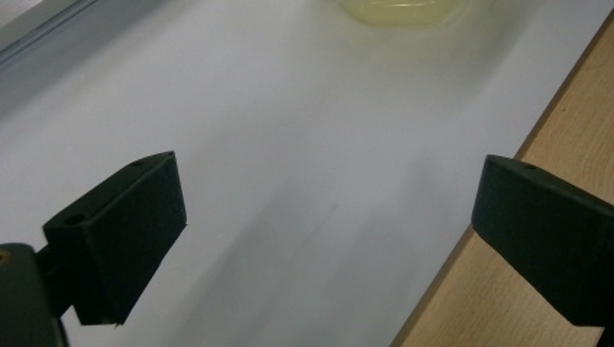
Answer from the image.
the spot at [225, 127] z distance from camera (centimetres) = 15.0
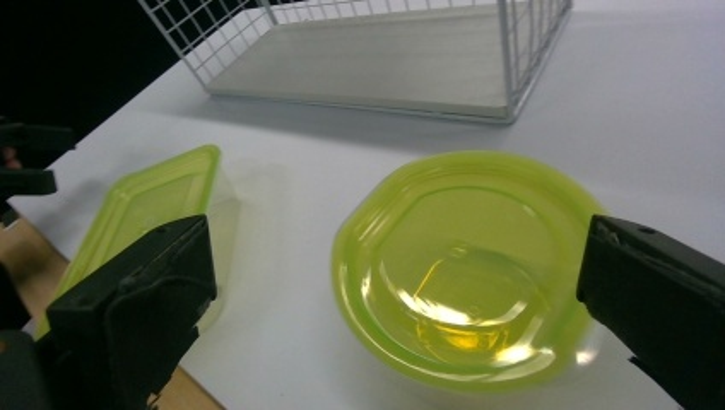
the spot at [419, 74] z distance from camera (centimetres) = 32.4
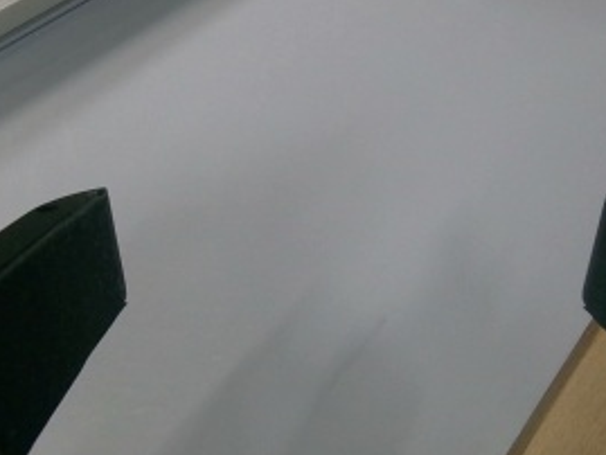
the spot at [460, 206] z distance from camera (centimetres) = 16.2
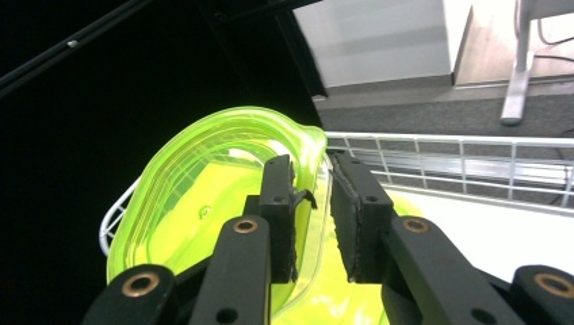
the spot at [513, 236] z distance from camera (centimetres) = 17.0
